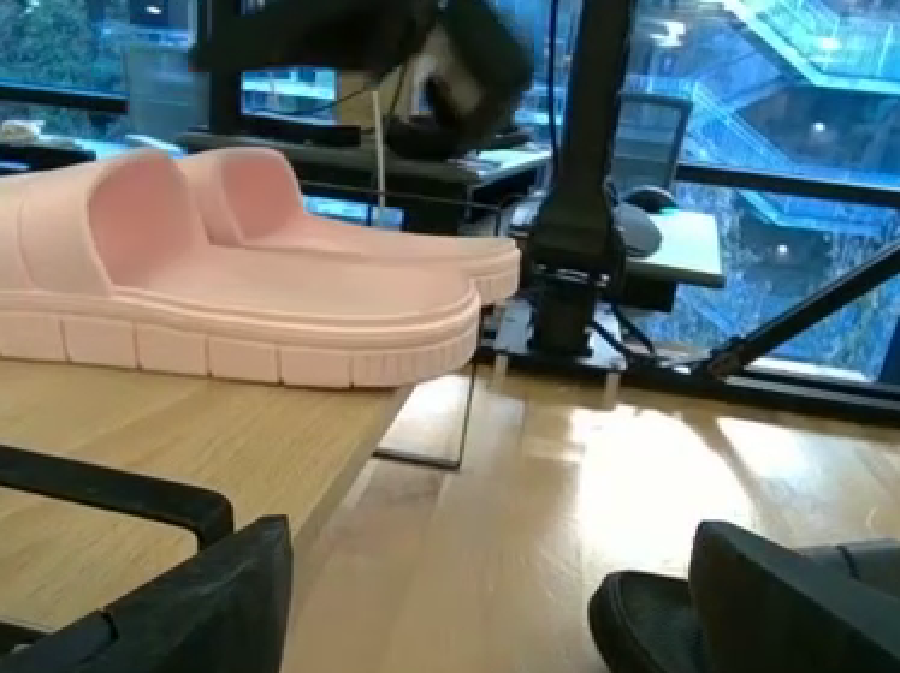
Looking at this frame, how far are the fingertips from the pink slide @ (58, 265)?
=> 21.4 cm
